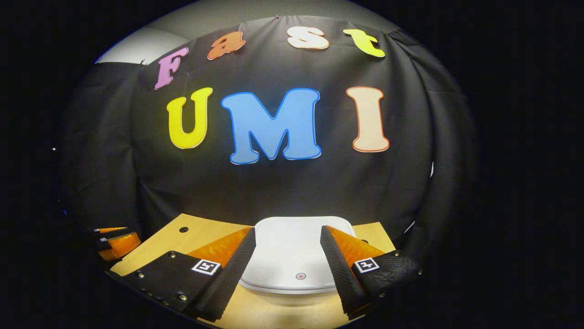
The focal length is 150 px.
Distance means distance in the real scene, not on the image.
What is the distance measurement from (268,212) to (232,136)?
386 millimetres

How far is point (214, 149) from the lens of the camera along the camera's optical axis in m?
0.518

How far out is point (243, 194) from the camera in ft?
1.898

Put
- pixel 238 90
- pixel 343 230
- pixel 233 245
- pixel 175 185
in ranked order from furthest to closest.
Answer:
pixel 175 185
pixel 238 90
pixel 343 230
pixel 233 245

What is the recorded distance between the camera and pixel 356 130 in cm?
50.3

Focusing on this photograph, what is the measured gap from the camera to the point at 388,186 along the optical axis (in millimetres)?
551

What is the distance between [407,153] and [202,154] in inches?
34.81

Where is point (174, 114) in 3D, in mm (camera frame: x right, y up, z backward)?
(-523, 275, -469)

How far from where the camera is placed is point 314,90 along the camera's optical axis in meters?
0.462

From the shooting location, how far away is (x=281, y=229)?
292 millimetres

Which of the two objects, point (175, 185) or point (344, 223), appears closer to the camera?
point (344, 223)

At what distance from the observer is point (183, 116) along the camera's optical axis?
47.6cm

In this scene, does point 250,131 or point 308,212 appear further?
point 308,212

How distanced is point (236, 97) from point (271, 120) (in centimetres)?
17.3

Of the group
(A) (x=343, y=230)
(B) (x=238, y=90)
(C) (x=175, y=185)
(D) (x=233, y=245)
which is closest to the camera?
(D) (x=233, y=245)

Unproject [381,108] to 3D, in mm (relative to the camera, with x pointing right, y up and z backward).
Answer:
(378, 281, -471)

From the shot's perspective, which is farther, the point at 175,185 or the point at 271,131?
the point at 175,185

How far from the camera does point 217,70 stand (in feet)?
1.372

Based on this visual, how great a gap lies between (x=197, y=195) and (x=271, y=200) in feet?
1.191

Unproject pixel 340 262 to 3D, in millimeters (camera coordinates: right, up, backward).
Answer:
(35, -75, -79)

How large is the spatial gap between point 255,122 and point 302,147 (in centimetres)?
19.5

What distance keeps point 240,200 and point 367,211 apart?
0.579 meters

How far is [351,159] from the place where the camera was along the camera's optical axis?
53.6 cm
